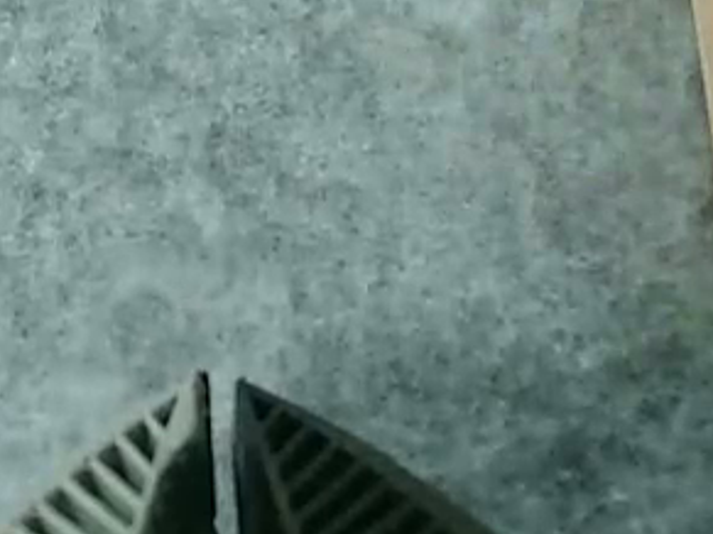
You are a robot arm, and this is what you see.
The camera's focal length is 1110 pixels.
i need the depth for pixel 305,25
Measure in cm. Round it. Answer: 18cm.
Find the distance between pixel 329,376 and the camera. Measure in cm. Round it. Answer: 18cm.
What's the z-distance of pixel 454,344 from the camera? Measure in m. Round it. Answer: 0.18m.
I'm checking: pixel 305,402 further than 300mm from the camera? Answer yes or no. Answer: No.
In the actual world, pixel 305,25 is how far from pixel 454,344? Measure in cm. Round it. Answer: 6cm.
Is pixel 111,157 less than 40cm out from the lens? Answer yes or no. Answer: Yes.
